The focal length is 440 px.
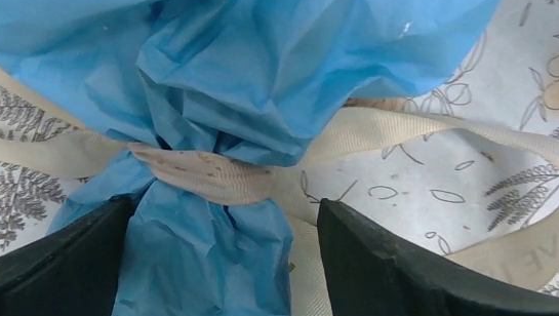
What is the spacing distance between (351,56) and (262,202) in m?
0.048

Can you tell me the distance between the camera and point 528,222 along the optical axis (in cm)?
18.0

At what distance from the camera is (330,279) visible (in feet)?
0.439

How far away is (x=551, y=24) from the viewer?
0.178 m

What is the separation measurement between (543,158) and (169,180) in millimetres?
142

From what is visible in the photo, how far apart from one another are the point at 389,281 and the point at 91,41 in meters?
0.091

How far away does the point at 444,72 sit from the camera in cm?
11.9

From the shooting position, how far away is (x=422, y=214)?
0.591 feet

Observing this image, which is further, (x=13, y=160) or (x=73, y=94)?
(x=13, y=160)

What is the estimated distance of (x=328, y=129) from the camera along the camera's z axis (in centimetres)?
17.0

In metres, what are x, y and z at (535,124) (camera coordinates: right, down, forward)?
(0.096, -0.013, 0.179)

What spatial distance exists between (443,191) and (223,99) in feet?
0.375

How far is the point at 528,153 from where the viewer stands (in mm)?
179

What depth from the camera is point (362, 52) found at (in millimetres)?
108

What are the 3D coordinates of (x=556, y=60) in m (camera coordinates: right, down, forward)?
(0.104, -0.037, 0.179)

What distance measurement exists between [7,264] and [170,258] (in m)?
0.048

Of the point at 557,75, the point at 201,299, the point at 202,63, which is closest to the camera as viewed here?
the point at 202,63

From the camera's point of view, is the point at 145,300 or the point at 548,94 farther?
the point at 548,94

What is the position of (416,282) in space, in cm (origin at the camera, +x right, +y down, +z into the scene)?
(2.4, 2.2, 8.2)

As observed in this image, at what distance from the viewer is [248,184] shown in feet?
0.405

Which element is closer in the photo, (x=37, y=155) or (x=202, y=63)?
(x=202, y=63)

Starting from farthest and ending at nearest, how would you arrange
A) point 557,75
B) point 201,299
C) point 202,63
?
point 557,75 → point 201,299 → point 202,63
